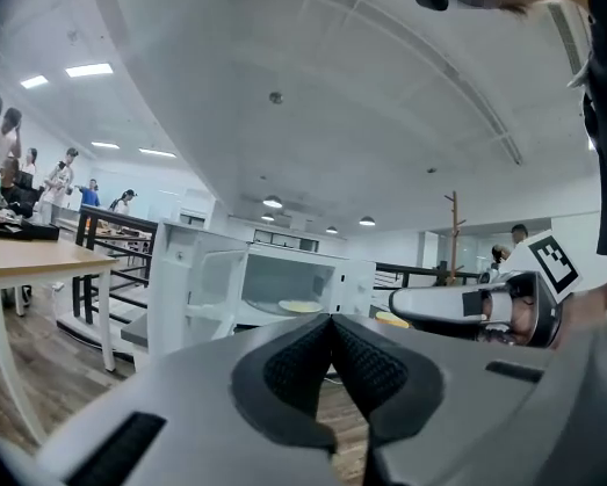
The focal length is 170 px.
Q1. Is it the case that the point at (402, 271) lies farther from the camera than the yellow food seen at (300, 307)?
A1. yes

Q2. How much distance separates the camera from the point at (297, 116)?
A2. 2797 millimeters

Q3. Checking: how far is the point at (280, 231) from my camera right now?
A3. 6819 millimeters

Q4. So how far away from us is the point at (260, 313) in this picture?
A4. 517 millimeters

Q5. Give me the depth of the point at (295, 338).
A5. 81 millimeters

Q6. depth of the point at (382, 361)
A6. 63 millimeters

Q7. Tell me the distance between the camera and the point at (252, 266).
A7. 725 millimeters

